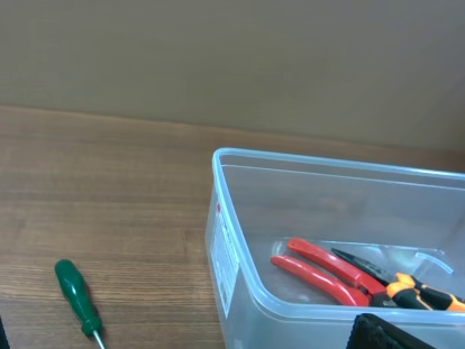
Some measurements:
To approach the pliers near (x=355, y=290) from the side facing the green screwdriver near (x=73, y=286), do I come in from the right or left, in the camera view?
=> left
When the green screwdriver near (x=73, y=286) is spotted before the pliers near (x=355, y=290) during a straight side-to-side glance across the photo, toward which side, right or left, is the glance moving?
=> right
